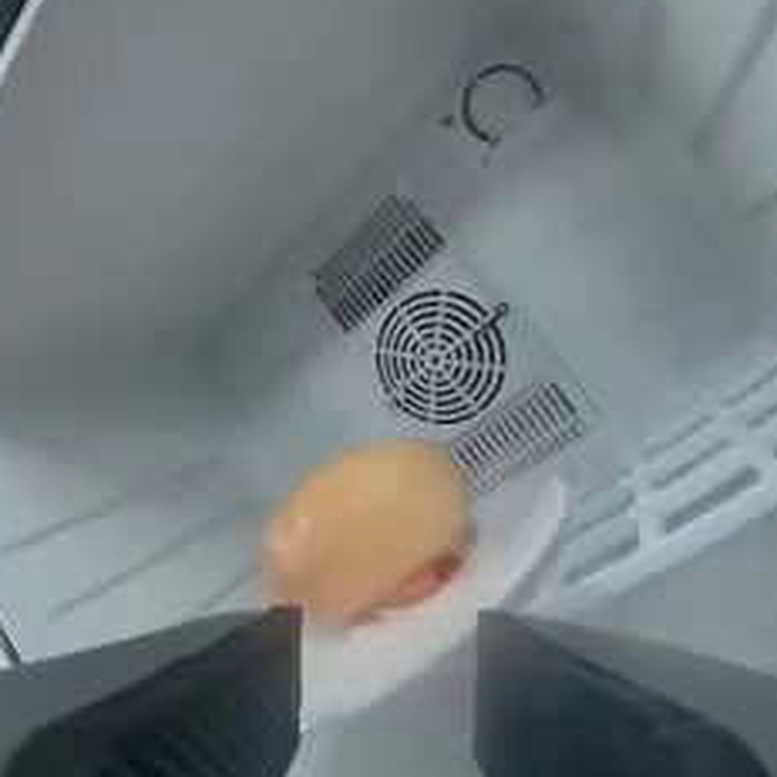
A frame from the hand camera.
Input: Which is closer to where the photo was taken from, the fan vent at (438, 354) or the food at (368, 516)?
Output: the food
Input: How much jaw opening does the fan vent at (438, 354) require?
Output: about 82 millimeters
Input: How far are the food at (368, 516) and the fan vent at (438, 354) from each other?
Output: about 160 millimeters
